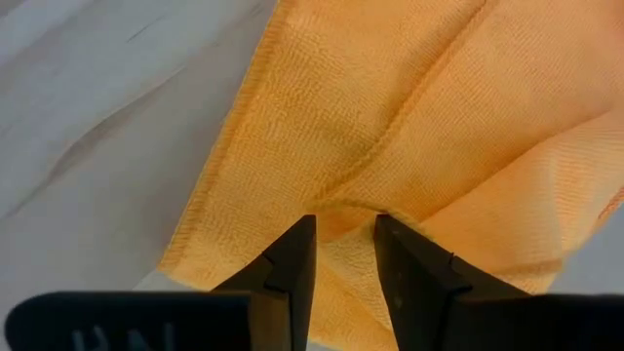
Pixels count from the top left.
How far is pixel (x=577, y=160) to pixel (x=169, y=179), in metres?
~0.171 m
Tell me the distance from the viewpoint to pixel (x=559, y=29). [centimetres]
Pixel (x=559, y=29) sits about 14.1 cm away.
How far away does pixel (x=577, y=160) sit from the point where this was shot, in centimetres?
13.7 cm or so.
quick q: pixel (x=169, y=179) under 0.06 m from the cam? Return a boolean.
false
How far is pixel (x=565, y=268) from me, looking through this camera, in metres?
The camera is 0.177 m from pixel (x=565, y=268).
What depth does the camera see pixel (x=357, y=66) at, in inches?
It's about 4.8 in away.
